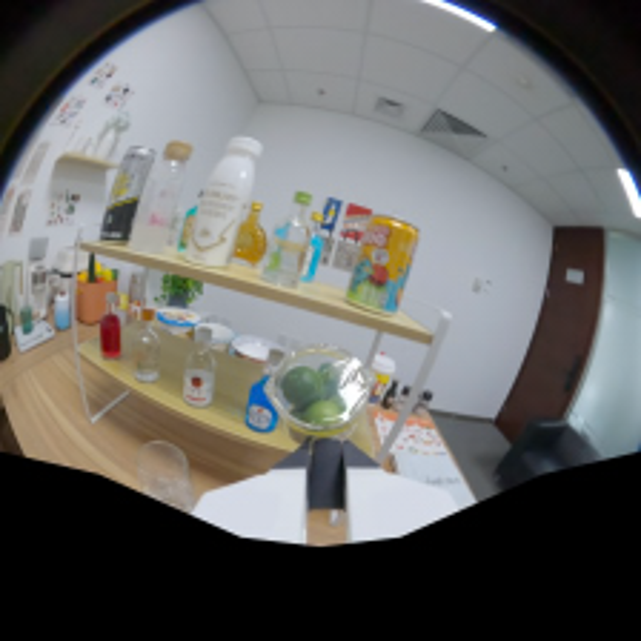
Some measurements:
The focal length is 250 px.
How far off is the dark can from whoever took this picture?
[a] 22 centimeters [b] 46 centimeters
a
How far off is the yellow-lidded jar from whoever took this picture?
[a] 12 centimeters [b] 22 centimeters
b
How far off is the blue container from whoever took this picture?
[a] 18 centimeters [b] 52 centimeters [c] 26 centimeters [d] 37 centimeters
c
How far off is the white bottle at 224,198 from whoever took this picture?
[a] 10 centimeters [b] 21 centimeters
b
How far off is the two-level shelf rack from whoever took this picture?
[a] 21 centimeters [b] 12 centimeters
a
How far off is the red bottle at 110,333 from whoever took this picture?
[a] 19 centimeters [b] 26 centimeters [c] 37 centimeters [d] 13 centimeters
b
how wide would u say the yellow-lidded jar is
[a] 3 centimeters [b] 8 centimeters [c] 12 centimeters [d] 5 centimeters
d
